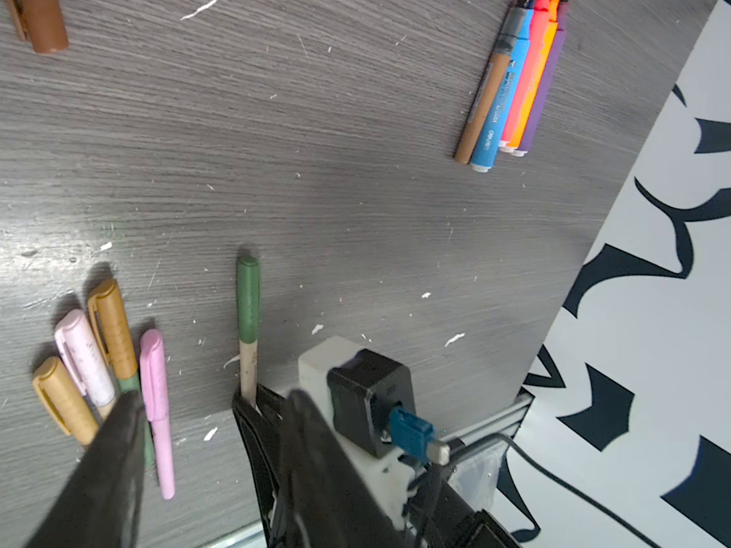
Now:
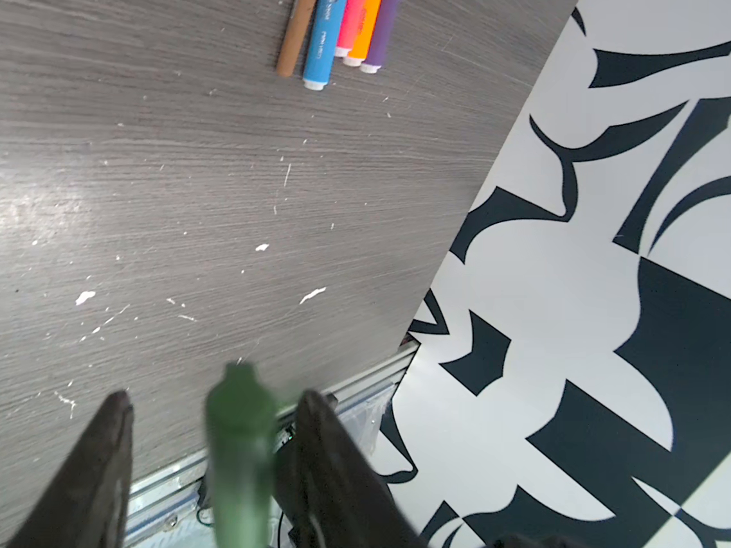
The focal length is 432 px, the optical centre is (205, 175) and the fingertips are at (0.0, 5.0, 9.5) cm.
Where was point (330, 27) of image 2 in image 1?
[497, 127]
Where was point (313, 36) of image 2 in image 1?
[483, 134]
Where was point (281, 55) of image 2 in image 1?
[459, 148]
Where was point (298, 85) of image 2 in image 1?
[467, 168]
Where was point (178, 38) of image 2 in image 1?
[401, 143]
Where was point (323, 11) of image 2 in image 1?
[492, 117]
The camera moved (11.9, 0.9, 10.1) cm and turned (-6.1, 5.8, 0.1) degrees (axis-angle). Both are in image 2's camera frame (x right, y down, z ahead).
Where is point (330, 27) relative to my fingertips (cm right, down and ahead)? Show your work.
In image 1: (497, 127)
Lens distortion: small
With the camera's turn undone = (497, 127) rotated by (6.1, -5.8, -0.1) degrees = (441, 84)
Parallax in x = 441 - 330 = 111 px
Pixels from centre = 441 - 205 = 236 px
Depth = (focal length * move right - pixels from centre * move ahead) / parallax = (432 * 11.9 - 236 * 10.1) / 111 = (5140.8 - 2383.6) / 111 = 2757.2 / 111 = 24.8 cm
Right of the camera ~ 7.2 cm
Down from the camera ~ -8.0 cm
From the fingertips = (right, down, depth) - fingertips = (7.2, -8.0, 24.8) - (0.0, 5.0, 9.5) = (7.2, -13.0, 15.3) cm
Between the fingers? no
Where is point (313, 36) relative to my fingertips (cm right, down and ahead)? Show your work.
In image 1: (483, 134)
Lens distortion: small
With the camera's turn undone = (483, 134) rotated by (6.1, -5.8, -0.1) degrees = (428, 90)
Parallax in x = 428 - 313 = 115 px
Pixels from centre = 428 - 205 = 223 px
Depth = (focal length * move right - pixels from centre * move ahead) / parallax = (432 * 11.9 - 223 * 10.1) / 115 = (5140.8 - 2252.3) / 115 = 2888.5 / 115 = 25.1 cm
Right of the camera ~ 6.2 cm
Down from the camera ~ -7.5 cm
From the fingertips = (right, down, depth) - fingertips = (6.2, -7.5, 25.1) - (0.0, 5.0, 9.5) = (6.2, -12.5, 15.6) cm
Between the fingers? no
